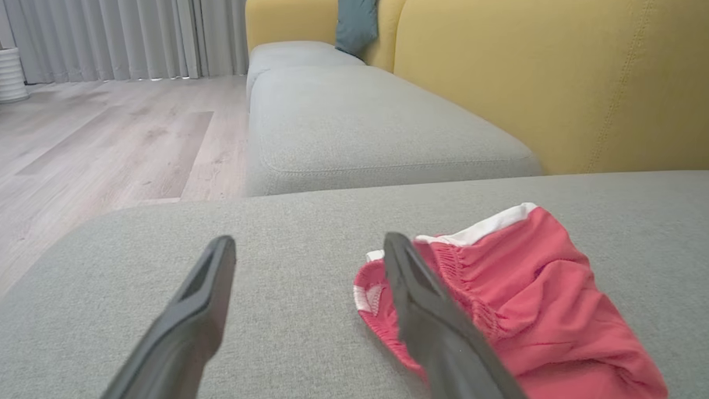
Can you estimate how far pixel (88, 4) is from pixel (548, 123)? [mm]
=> They're about 3763 millimetres apart.
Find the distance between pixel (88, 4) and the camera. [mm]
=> I'd say 3002 millimetres.
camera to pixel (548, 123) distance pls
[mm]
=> About 810 millimetres.
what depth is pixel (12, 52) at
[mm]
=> The camera is 2431 millimetres from pixel (12, 52).
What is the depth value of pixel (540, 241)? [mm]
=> 309 millimetres, roughly.
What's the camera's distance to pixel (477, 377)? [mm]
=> Looks like 65 millimetres.
